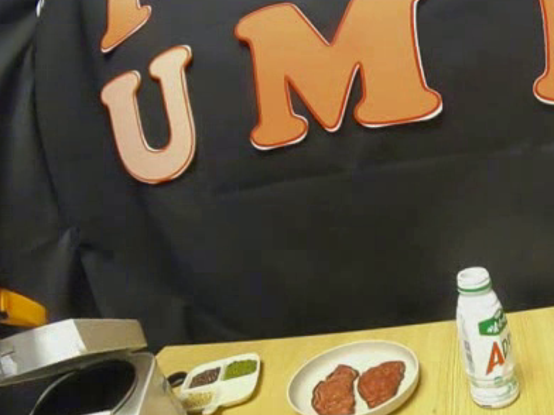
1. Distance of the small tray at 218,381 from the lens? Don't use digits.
Seven hundred sixty-five millimetres.
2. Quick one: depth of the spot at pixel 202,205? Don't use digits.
Nine hundred seventy-three millimetres.
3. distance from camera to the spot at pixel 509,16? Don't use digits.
Six hundred sixteen millimetres.
